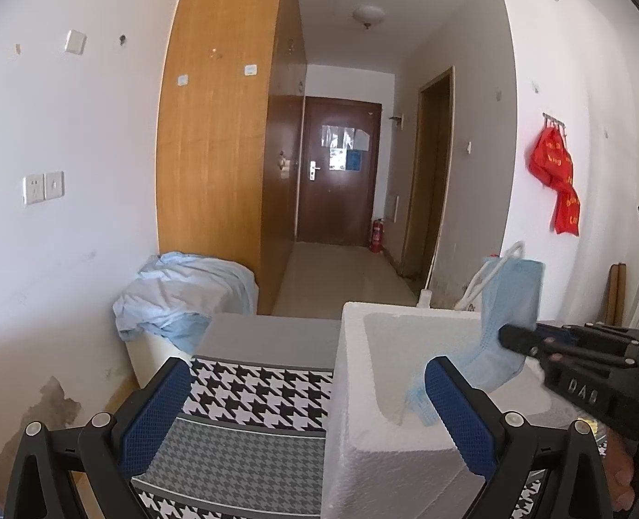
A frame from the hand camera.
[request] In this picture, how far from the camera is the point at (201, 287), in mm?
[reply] about 1154 millimetres
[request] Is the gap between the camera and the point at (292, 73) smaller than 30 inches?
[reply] no
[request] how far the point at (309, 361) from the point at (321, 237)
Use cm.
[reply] about 357.9 centimetres
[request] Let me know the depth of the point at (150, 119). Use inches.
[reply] about 43.8 inches
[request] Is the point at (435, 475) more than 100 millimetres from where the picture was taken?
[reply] yes
